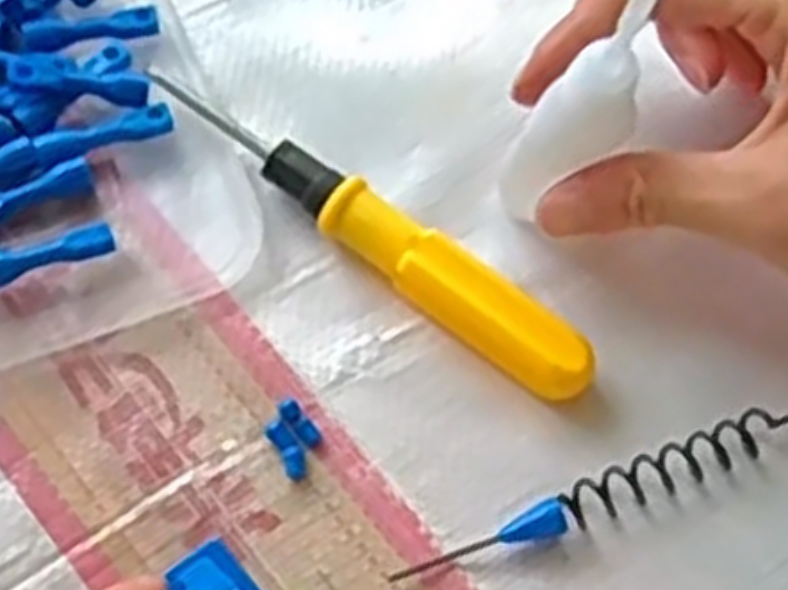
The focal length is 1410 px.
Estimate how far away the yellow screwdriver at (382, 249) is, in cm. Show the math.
Opposite edges: (154, 71), (591, 387)
Actual size across the view ≈ 14.2 cm
Size in pixels = √((591 - 154)² + (387 - 71)²) = 539 px
Depth = focal length · actual size / size in pixels = 1410 · 14.2 / 539 = 37.1 cm
